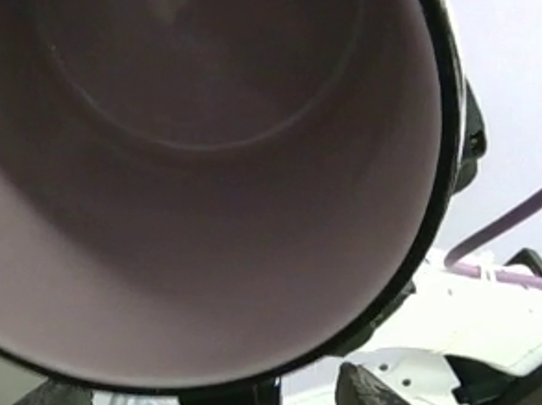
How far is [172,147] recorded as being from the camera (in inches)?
5.79

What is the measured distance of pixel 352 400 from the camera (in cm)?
12.7

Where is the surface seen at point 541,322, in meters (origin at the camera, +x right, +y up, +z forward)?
(0.177, -0.080, 0.486)

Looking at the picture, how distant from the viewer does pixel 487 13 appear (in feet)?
2.344

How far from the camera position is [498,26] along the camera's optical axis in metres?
0.720

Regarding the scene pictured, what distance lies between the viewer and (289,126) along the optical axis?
0.476 feet

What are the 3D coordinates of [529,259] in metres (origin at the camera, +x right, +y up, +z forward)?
(0.191, -0.044, 0.552)

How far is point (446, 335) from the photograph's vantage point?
455 millimetres

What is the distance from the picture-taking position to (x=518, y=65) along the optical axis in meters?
0.735

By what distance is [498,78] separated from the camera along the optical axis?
0.739 meters

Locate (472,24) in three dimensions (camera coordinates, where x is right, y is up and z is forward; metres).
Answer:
(0.187, 0.164, 0.718)

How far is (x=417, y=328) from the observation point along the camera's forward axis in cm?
43.4
